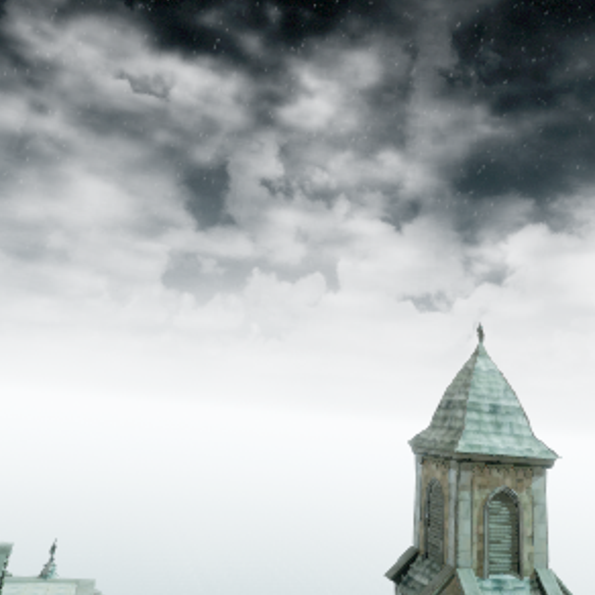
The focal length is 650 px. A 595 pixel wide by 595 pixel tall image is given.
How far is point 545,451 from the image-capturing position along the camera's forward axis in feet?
112

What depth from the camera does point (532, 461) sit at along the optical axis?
33.7 m

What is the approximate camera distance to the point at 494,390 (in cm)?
3514

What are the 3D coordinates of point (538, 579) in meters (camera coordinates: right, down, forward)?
(11.53, 12.66, 32.91)

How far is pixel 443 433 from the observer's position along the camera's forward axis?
35479 mm

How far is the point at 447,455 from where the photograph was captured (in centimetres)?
3376

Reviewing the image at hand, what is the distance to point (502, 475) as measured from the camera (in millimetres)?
33547

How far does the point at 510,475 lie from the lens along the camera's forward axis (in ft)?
110

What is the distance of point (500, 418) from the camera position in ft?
113

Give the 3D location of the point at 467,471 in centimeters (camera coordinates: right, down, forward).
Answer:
(843, 797, 3316)

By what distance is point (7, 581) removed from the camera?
1351 inches
